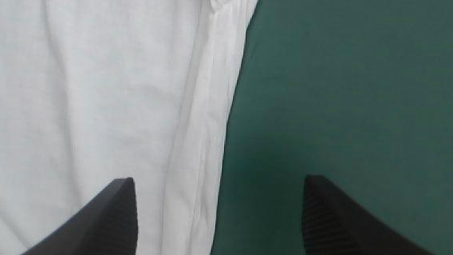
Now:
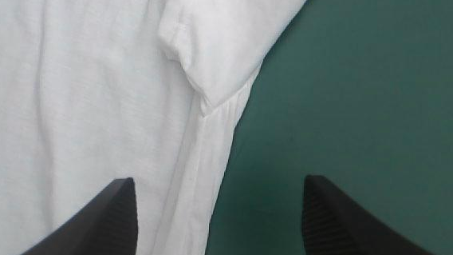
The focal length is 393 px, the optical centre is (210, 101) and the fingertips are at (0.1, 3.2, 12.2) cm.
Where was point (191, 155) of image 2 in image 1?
[204, 53]
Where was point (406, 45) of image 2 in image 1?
out of view
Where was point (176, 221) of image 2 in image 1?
[193, 123]
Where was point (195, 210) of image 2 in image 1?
[212, 108]
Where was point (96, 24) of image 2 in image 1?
out of view
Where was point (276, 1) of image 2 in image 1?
out of view
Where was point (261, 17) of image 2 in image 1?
out of view
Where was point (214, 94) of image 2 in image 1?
out of view
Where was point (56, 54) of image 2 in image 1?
out of view
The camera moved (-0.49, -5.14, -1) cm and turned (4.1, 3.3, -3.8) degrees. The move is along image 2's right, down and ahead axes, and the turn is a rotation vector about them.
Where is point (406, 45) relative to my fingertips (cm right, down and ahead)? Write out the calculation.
In image 1: out of view, so can't triangulate
Depth: about 29.5 cm
Right of the camera: about 14.5 cm
Down from the camera: about -4.1 cm
From the fingertips = (right, down, depth) - fingertips = (14.5, -4.1, 29.5) - (0.1, 3.2, 12.2) = (14.4, -7.3, 17.3) cm
Between the fingers? no
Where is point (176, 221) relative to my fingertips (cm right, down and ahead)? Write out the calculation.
In image 1: (193, 123)
Lens distortion: small
With the camera's turn undone = (193, 123) rotated by (-4.1, -3.3, 3.8) degrees = (168, 150)
Parallax in y = 150 - 221 = -71 px
Pixels from centre = 150 - 101 = 49 px
Depth = (focal length * move down - pixels from centre * move ahead) / parallax = (393 * (-5.14) - 49 * (-1)) / (-71) = (-2020.02 - (-49)) / (-71) = -1971.02 / (-71) = 27.8 cm
Right of the camera = (x - centre x) * depth / focal length = (176 - 210) * 27.8 / 393 = -2.4 cm
Down from the camera = (y - centre y) * depth / focal length = (221 - 101) * 27.8 / 393 = 8.5 cm
From the fingertips = (right, down, depth) - fingertips = (-2.4, 8.5, 27.8) - (0.1, 3.2, 12.2) = (-2.5, 5.3, 15.6) cm
Between the fingers? no
